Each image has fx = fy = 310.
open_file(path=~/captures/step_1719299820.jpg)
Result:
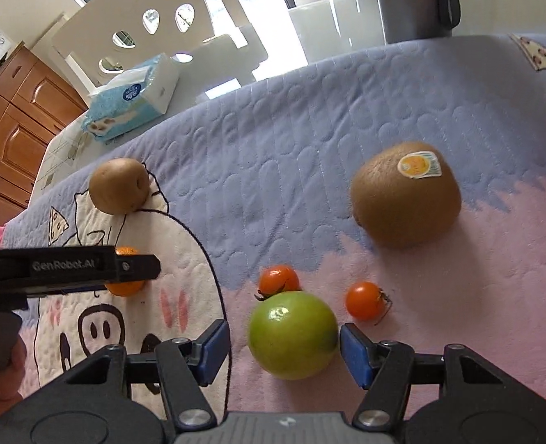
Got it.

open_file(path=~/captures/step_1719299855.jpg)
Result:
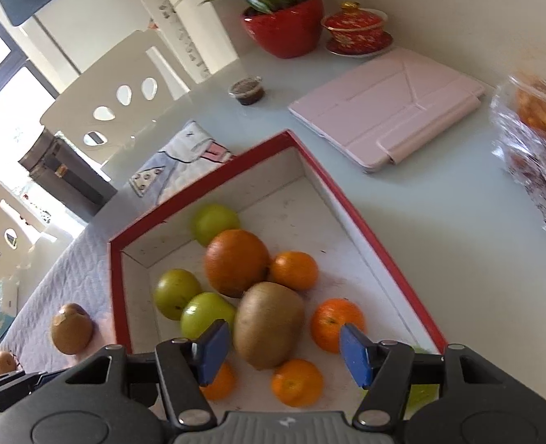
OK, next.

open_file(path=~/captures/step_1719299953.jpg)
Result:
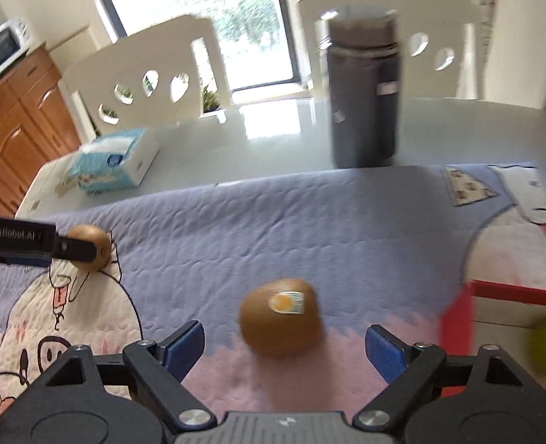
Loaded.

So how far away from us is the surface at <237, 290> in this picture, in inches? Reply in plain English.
10.7 inches, roughly.
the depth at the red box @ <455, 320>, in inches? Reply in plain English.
Maybe 7.1 inches.
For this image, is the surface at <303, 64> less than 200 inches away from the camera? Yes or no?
yes
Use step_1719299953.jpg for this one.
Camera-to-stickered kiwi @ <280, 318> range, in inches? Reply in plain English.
8.1 inches, roughly.
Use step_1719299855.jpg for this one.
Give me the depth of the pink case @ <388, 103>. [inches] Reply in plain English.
About 14.4 inches.
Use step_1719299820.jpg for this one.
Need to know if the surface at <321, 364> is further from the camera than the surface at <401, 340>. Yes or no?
no
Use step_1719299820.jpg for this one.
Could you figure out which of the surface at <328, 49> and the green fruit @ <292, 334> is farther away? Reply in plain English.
The more distant is the surface at <328, 49>.
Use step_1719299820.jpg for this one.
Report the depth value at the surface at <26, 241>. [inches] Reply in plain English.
13.8 inches or so.
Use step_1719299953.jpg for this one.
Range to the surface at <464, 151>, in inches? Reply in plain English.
It's about 13.8 inches away.
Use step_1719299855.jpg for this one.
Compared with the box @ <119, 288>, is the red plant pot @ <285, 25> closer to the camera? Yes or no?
no
